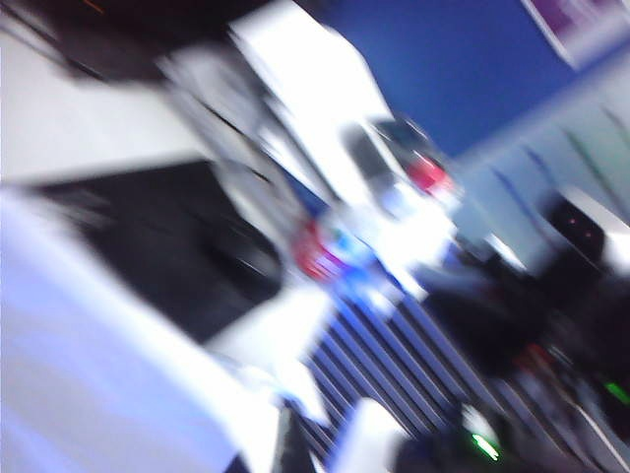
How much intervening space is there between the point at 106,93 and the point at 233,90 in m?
0.159

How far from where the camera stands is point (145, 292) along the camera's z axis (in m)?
0.414

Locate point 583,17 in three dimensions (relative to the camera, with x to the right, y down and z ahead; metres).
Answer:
(0.334, -0.283, 0.574)

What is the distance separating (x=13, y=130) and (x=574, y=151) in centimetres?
70.5

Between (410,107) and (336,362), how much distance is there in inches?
16.26

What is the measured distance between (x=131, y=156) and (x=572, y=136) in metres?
0.600

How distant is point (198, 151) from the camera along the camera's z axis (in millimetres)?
552

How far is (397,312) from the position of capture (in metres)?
0.625

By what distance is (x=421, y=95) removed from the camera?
2.288 ft

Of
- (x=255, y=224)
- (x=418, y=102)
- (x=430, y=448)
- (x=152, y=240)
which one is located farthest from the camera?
(x=418, y=102)

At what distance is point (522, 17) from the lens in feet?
1.968

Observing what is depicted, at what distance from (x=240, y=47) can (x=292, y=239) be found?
0.235m

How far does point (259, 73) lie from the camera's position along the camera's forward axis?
506mm

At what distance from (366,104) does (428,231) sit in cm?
20.7

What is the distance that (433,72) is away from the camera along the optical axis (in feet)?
2.214

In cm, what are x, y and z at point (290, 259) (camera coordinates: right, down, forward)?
(-4.0, 2.7, 54.4)

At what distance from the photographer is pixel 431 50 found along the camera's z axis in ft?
2.169

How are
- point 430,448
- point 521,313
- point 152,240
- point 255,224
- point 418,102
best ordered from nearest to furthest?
point 521,313, point 152,240, point 430,448, point 255,224, point 418,102

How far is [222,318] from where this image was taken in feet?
1.514

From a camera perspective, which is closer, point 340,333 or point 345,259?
point 345,259

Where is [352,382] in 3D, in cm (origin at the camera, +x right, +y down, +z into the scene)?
(3.7, 18.1, 56.0)

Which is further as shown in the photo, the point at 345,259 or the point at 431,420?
the point at 431,420

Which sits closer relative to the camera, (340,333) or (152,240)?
(152,240)
